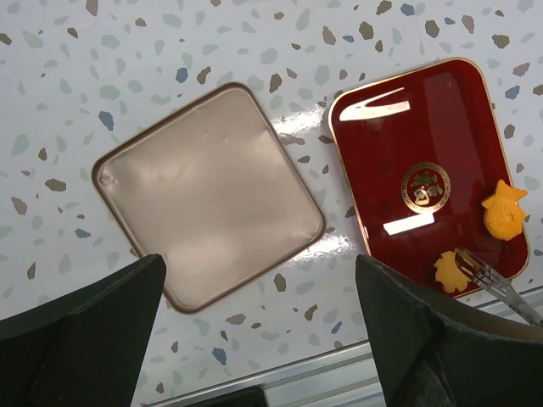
To drag the orange cookie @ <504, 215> across to the red tray @ <413, 129>, does it go up or down in the image? -> up
Quick one: in the image, is the orange cookie right of the tan square lid or left of it? -> right
To reach the orange cookie, does the red tray @ <413, 129> need to go left or right, judging by the image? -> right
relative to the red tray @ <413, 129>, is the tan square lid down or up in the photo -> down
